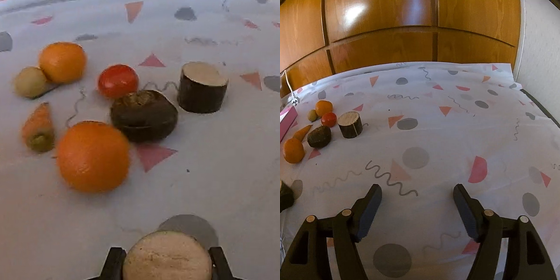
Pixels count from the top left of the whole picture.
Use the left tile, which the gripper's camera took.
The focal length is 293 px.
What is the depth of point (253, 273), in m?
0.126
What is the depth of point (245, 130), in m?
0.198
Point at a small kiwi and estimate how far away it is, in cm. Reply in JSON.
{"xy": [30, 82], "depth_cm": 20.3}
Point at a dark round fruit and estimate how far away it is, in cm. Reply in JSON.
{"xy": [144, 116], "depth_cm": 17.2}
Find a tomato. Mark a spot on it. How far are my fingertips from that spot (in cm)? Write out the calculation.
Where the fingertips would meet: at (163, 253), depth ≈ 13.1 cm
Tomato: at (118, 81), depth ≈ 20.2 cm
Ahead = object depth − fingertip depth = 20.2 − 13.1 = 7.1 cm
Right of the fingertips ≈ -3.3 cm
Down from the fingertips ≈ -10.4 cm
Distance = √(ahead² + right² + down²) = √(7.1² + (-3.3)² + (-10.4)²) = 13.0 cm
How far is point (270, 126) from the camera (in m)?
0.201
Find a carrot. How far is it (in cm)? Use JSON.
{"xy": [39, 130], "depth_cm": 16.2}
